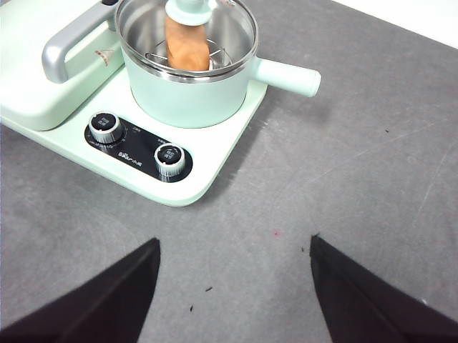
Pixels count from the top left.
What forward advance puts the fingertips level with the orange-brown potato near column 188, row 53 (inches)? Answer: About 11.1 inches.
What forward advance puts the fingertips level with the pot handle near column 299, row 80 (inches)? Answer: About 11.4 inches.
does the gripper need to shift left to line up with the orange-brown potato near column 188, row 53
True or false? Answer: True.
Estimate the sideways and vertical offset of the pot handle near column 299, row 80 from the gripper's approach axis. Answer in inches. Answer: Right: 3.0 inches, up: 1.3 inches.
